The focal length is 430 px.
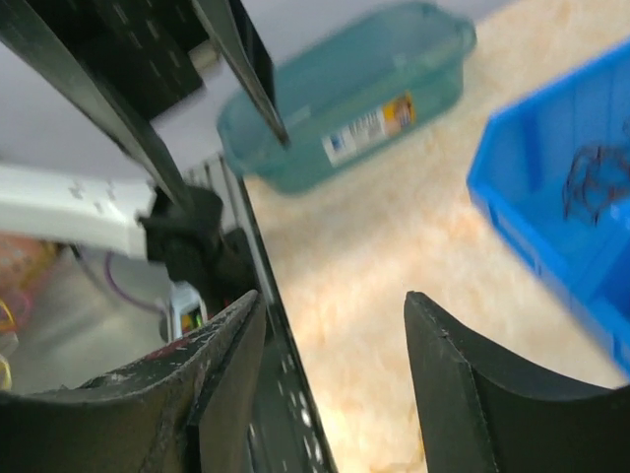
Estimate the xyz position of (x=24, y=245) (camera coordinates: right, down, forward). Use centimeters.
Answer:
(-47.4, 1.5, 72.9)

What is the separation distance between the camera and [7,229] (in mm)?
418

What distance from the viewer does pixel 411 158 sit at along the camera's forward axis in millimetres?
544

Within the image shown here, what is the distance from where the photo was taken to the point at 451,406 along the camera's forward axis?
8.8cm

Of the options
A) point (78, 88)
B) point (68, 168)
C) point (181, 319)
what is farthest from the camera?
point (68, 168)

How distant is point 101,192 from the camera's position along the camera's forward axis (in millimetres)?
420

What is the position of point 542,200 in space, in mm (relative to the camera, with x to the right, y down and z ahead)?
(231, -36, 414)

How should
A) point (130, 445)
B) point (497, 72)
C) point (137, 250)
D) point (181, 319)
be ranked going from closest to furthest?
1. point (130, 445)
2. point (137, 250)
3. point (181, 319)
4. point (497, 72)

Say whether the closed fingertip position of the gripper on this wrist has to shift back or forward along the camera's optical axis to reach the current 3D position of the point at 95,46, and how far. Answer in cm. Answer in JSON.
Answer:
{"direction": "forward", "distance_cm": 6.5}

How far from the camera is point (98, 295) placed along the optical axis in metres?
0.641

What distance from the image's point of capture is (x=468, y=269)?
0.408m

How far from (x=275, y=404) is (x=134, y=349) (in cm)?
22.7

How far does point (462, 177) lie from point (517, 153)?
0.338 feet

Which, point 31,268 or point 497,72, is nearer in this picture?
point 497,72

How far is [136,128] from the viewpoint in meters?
0.196

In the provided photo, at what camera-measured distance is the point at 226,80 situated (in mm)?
687

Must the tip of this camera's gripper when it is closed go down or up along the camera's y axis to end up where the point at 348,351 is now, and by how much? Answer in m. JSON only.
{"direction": "down", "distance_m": 0.090}

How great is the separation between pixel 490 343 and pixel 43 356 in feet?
2.187

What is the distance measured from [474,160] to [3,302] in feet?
2.428

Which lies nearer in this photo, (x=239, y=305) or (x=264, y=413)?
(x=239, y=305)

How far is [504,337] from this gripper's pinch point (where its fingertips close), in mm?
262

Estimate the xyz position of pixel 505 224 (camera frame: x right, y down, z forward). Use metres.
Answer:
(0.171, -0.011, 0.368)

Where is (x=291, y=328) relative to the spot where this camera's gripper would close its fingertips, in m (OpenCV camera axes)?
(-0.032, 0.077, 0.311)

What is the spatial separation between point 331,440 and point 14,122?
62.3cm

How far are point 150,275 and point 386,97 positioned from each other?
0.405 m

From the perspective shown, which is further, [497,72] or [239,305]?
[497,72]

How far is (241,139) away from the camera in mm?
672
